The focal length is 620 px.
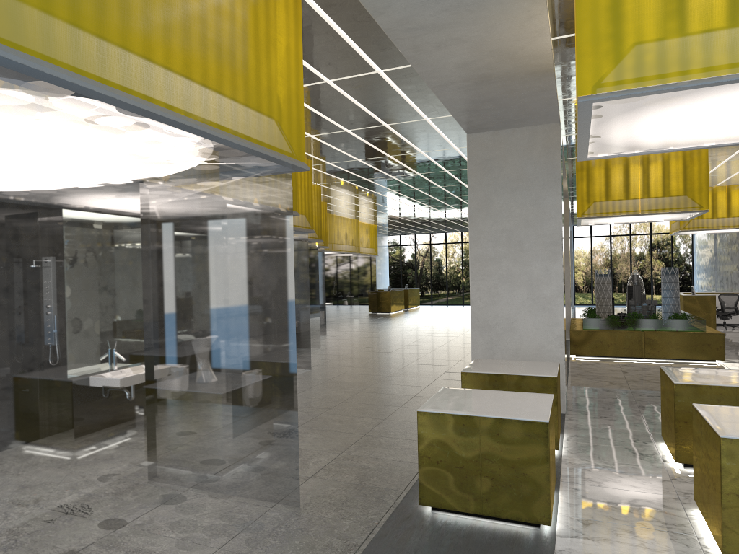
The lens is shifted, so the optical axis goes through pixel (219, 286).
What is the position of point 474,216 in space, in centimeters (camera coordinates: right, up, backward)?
(499, 138, -1206)

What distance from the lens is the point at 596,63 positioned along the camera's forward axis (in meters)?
5.34

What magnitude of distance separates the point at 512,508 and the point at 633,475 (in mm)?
2806

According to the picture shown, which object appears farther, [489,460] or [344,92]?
[344,92]

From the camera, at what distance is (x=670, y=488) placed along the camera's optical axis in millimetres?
7386

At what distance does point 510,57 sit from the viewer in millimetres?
7798

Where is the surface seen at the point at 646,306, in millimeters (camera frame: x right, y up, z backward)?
(13308, -619, -19226)

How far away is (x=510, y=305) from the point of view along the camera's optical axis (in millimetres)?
11780

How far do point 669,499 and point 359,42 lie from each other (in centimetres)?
683

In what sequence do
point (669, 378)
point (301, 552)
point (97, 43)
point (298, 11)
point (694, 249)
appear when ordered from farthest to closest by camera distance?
point (694, 249) → point (669, 378) → point (298, 11) → point (301, 552) → point (97, 43)

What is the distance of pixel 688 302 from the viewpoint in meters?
25.3

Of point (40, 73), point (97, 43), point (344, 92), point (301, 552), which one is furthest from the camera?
point (344, 92)

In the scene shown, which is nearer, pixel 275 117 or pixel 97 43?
pixel 97 43

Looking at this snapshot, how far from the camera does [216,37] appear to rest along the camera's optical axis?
17.5 feet

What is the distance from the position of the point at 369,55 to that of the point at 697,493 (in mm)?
6800

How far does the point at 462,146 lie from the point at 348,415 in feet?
27.3

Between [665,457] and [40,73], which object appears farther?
[665,457]

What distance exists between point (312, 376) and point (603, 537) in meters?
10.3

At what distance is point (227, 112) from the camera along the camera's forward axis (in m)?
5.48

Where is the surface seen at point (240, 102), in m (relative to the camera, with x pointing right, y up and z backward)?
(0.20, 1.70, -5.69)

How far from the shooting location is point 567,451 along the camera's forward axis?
897 centimetres

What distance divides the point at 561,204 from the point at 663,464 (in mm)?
4928

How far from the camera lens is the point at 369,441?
980 cm
